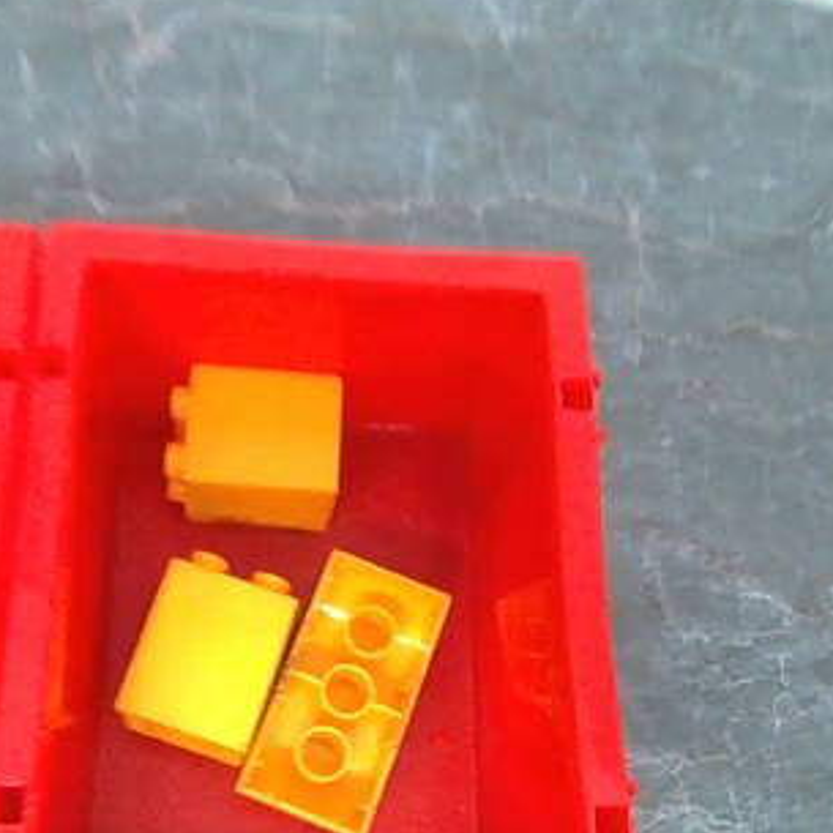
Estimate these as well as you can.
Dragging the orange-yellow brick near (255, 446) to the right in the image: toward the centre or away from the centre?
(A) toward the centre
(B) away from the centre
A
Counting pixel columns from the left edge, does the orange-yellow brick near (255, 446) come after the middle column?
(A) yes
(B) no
B
